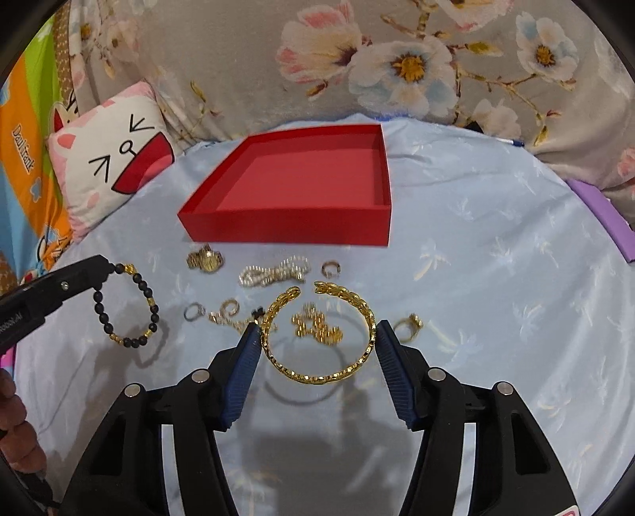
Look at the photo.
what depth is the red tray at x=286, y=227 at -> It's 9.5 inches away.
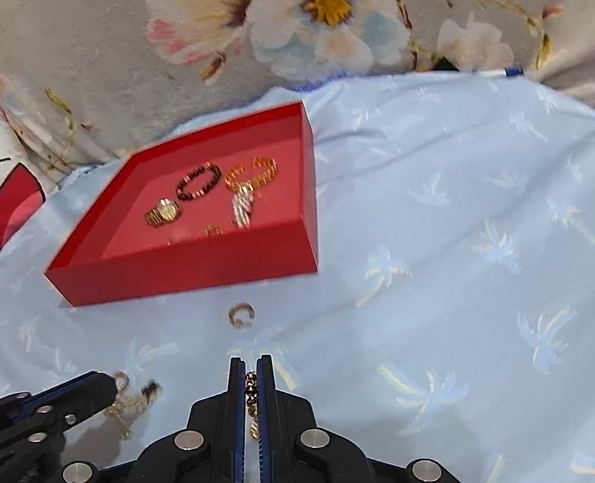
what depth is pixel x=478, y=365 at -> It's 6.6 inches away.
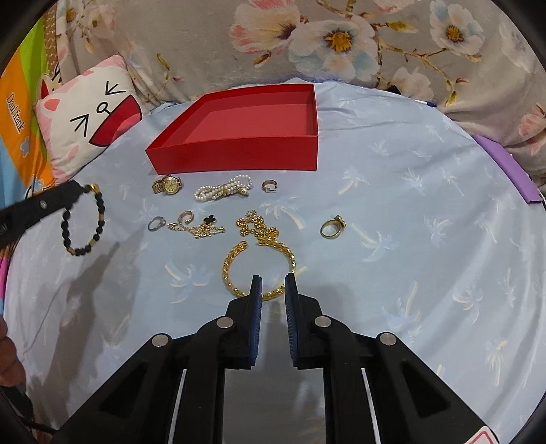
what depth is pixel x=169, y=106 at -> It's 20.8 inches away.
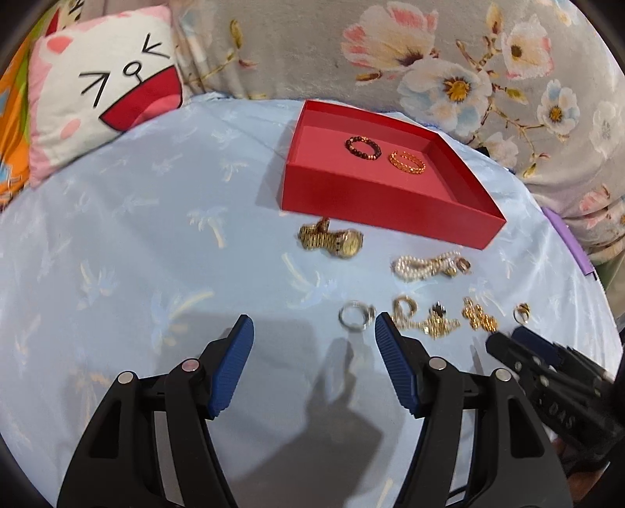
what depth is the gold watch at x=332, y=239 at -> It's 7.2 inches away.
